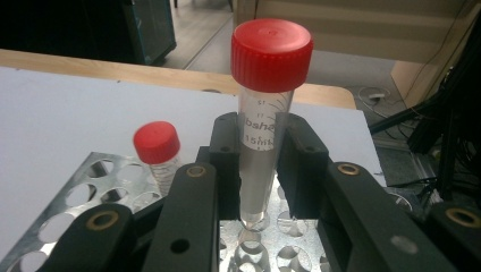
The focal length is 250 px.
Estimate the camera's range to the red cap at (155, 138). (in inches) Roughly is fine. Estimated at 5 inches.
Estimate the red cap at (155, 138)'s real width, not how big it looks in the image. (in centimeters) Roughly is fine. Around 2 centimeters, I'd say.
